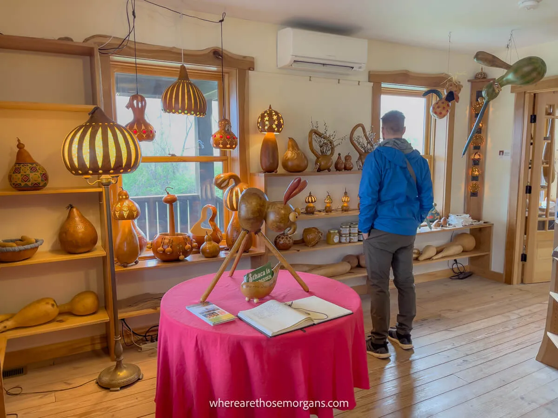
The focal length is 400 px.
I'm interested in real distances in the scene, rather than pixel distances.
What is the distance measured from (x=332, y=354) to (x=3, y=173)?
2214 millimetres

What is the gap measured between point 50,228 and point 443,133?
12.2 feet

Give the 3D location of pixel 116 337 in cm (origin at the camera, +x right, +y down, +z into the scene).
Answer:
(-94, 75, 231)

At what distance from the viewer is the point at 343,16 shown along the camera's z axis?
3021mm

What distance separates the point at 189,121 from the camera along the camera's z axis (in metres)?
3.08

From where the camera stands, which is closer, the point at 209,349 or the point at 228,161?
the point at 209,349

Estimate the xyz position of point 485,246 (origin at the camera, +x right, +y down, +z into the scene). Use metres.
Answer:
(2.23, 0.41, 4.32)

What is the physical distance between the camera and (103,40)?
2582 mm

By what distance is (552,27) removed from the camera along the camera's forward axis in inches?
131

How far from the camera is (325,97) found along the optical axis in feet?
11.4

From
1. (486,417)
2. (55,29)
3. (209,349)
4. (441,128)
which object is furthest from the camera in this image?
(441,128)

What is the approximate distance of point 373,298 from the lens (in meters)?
2.52

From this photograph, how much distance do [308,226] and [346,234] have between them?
1.11 feet

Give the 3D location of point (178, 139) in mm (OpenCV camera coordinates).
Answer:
(-771, -536, 3055)

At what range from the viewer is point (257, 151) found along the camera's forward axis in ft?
10.5

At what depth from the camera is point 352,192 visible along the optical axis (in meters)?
3.71

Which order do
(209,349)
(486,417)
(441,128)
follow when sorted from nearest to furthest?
(209,349), (486,417), (441,128)

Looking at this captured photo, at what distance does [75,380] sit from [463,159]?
161 inches

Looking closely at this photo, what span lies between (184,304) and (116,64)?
195 cm

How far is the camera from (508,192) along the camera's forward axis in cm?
412

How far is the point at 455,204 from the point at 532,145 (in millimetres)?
930

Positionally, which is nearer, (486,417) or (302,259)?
(486,417)

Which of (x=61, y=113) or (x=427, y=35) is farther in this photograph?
(x=427, y=35)
